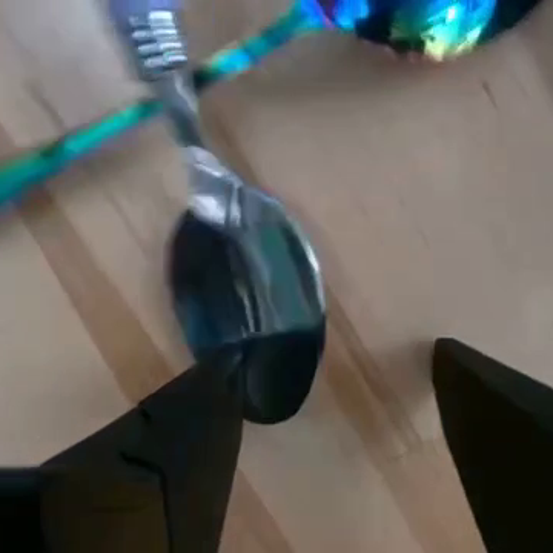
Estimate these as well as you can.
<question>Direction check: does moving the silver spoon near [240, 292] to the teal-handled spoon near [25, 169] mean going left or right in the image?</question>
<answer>left</answer>
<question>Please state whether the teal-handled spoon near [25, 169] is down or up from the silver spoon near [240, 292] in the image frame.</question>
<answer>up</answer>
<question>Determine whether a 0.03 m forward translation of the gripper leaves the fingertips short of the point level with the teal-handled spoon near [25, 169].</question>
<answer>no</answer>
